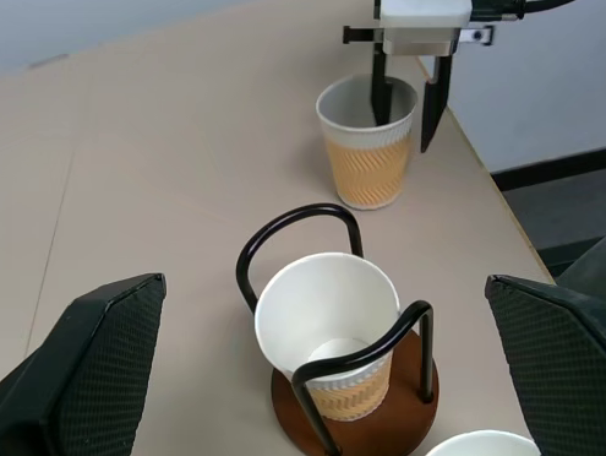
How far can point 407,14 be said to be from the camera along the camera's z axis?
0.26 meters

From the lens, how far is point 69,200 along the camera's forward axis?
1.550 feet

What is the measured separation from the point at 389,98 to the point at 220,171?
6.87 inches

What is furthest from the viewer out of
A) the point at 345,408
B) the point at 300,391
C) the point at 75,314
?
the point at 345,408

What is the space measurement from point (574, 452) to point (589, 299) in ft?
0.08

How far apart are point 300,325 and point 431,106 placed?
18.5 cm

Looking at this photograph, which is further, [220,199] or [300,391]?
[220,199]

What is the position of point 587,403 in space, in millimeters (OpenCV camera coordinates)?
(42, 26, 72)

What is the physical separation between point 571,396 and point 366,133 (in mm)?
276

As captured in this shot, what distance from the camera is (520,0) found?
0.29 metres

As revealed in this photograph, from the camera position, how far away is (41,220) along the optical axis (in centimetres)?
46.1

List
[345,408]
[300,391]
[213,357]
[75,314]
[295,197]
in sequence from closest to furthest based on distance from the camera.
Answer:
1. [75,314]
2. [300,391]
3. [345,408]
4. [213,357]
5. [295,197]

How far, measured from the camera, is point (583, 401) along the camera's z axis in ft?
0.24

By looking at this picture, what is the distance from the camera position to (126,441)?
7.7 cm

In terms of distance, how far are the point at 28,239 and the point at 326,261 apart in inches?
13.19

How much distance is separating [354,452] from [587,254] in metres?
0.38

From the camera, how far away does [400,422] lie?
28.3 cm

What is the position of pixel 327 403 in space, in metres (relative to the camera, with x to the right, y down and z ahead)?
(0.013, 0.094, 0.253)

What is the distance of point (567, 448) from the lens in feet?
0.25

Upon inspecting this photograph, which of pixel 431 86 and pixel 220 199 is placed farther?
pixel 220 199

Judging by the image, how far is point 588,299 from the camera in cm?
8.0

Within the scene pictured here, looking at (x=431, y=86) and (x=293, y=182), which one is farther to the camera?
(x=293, y=182)

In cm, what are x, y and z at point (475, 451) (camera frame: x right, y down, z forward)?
(7.6, 9.9, 21.1)
